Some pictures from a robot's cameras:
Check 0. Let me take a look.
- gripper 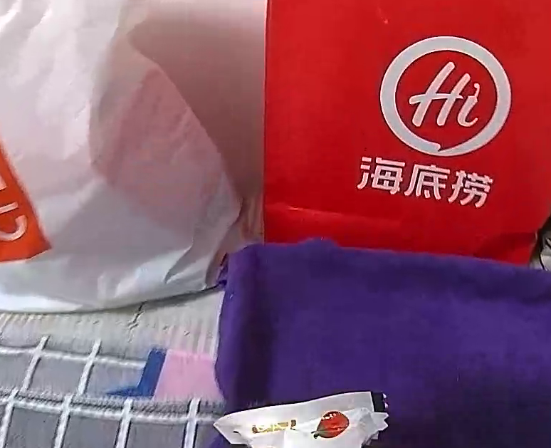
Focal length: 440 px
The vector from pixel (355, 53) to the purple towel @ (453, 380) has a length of 21.9 cm.
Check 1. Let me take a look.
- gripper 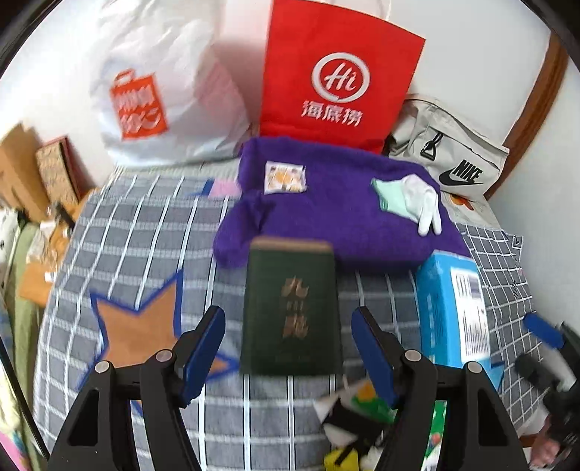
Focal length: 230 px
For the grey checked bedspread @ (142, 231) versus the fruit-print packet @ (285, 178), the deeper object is the fruit-print packet.
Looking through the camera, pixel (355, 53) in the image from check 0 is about 24.9 cm away.
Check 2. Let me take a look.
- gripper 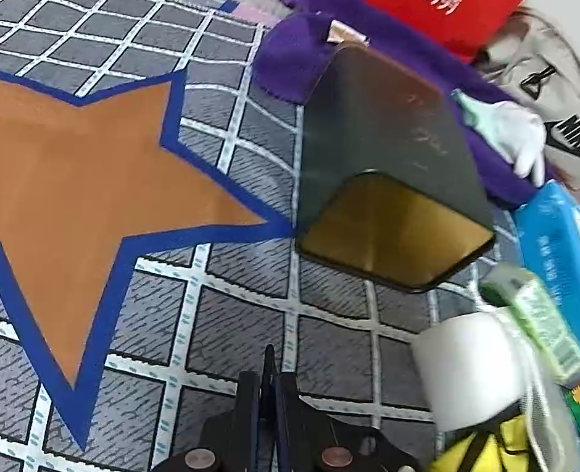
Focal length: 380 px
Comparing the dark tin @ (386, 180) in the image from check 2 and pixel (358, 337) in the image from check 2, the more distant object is pixel (358, 337) in the image from check 2.
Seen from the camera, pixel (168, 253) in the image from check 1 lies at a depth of 24.4 cm.
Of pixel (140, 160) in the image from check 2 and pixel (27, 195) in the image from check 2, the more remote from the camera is pixel (140, 160) in the image from check 2.
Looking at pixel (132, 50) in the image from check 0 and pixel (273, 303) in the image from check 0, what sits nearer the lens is pixel (132, 50) in the image from check 0.
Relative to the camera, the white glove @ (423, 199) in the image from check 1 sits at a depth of 31.5 cm.
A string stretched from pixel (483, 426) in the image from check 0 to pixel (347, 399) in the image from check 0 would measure 17.1 cm.
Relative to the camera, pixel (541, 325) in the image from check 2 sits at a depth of 17.3 cm.
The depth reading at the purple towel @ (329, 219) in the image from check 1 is 30.5 cm.
